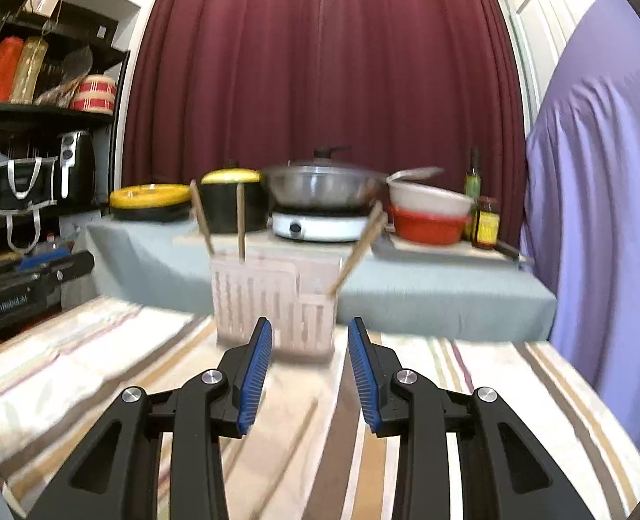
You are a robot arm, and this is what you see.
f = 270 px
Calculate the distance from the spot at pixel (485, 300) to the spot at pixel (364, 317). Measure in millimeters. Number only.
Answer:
246
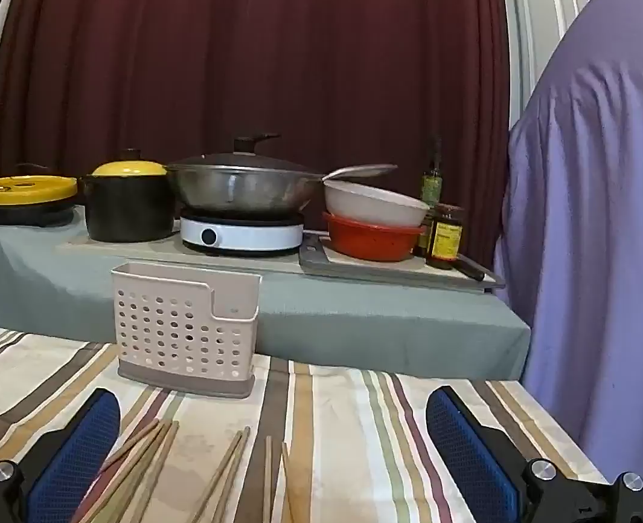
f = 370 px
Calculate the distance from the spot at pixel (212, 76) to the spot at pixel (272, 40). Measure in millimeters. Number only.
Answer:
219
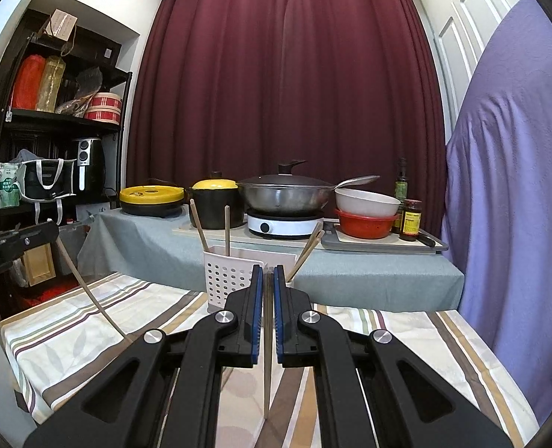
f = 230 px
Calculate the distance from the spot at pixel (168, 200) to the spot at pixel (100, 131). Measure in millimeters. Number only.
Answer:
709
